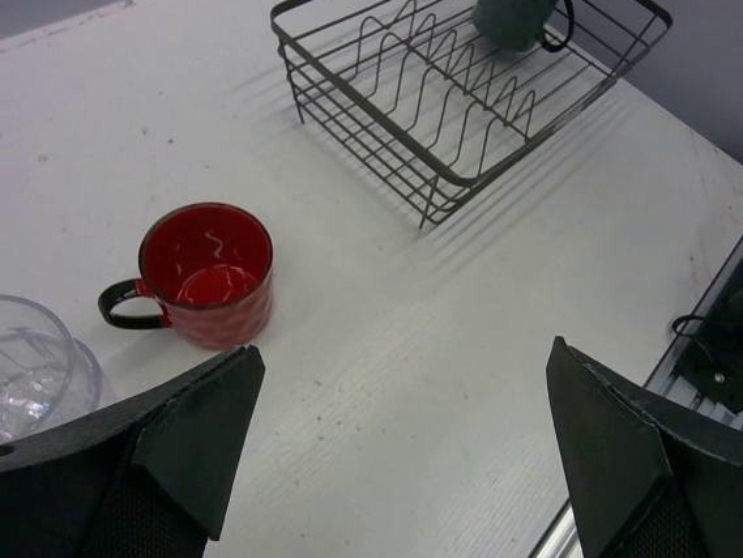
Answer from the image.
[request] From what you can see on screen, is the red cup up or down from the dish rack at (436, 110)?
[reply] Down
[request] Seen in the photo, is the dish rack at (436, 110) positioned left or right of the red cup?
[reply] Right
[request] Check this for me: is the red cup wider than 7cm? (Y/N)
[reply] Y
